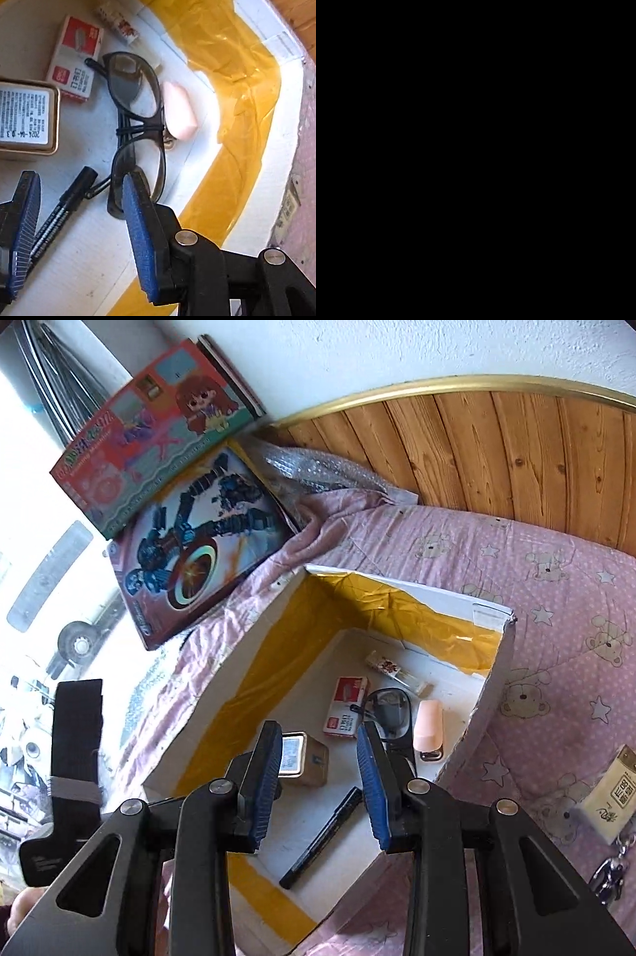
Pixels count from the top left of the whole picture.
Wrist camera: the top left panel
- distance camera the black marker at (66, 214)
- Roughly 0.218 meters.
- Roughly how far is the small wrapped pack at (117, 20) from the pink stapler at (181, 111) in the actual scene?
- Roughly 0.104 meters.
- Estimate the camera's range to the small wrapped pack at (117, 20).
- Roughly 0.260 meters.
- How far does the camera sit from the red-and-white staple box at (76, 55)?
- Roughly 0.226 meters.
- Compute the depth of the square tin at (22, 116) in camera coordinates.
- Roughly 0.165 meters.
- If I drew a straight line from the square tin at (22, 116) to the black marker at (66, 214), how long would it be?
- Roughly 0.086 meters.
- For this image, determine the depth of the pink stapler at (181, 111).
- Roughly 0.255 meters.
